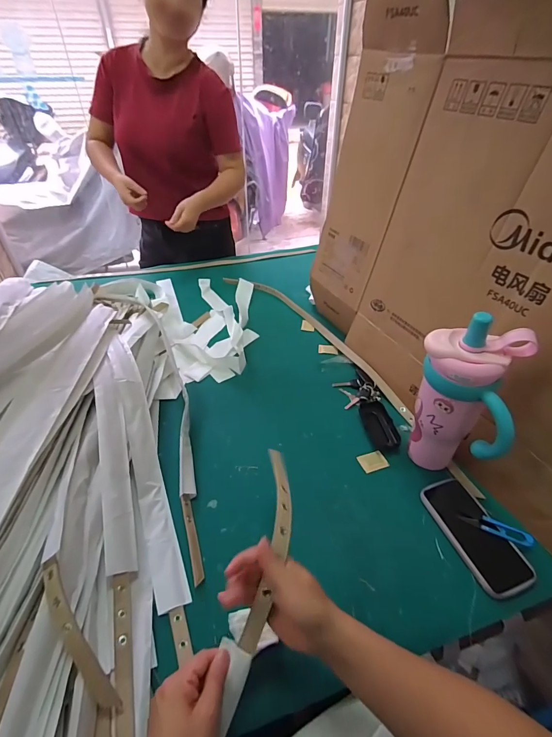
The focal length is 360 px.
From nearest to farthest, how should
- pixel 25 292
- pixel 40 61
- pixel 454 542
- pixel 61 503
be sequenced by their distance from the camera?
1. pixel 61 503
2. pixel 454 542
3. pixel 25 292
4. pixel 40 61

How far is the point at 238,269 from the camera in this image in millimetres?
1297

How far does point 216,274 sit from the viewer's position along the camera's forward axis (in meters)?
1.289

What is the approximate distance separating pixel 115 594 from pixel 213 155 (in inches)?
49.16

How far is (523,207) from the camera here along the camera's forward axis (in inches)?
21.14

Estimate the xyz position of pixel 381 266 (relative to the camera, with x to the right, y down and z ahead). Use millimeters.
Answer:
(229, -222, 786)

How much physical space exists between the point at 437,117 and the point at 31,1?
2.121 m

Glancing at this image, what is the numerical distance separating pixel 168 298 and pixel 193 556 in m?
0.743

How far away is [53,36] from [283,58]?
126.6 cm

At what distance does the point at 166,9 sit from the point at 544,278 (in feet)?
3.735

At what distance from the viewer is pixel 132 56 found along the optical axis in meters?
1.089

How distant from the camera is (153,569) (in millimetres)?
520

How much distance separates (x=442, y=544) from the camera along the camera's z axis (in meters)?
0.554

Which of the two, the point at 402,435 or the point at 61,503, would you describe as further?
the point at 402,435

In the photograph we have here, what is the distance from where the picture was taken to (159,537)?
556mm

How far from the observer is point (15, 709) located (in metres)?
0.354

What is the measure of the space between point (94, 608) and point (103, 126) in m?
1.389

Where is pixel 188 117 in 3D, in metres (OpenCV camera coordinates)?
(-0.271, -0.775, 1.114)

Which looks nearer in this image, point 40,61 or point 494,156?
point 494,156

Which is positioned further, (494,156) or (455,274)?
(455,274)

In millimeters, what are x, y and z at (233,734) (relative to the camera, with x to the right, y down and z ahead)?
(-47, 405, 399)

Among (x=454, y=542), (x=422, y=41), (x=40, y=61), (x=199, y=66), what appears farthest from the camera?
(x=40, y=61)

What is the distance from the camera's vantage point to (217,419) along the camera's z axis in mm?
745
